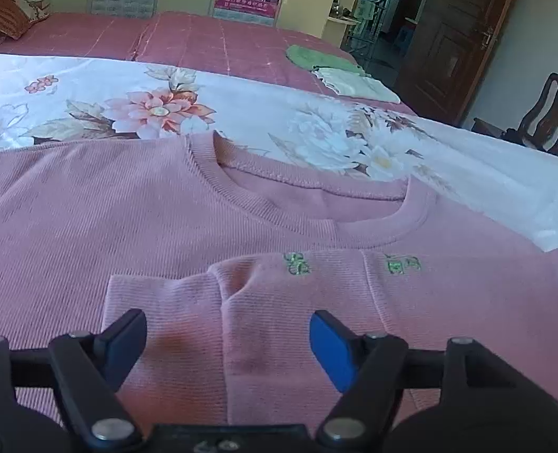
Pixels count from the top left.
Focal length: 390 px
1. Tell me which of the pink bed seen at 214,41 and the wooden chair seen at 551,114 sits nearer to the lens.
the pink bed
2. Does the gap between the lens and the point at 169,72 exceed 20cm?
yes
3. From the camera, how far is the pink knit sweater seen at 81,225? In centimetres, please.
19.2cm
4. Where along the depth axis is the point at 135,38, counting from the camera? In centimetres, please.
132.9cm
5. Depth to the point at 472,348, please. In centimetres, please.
9.1cm
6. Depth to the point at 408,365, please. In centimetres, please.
9.3cm
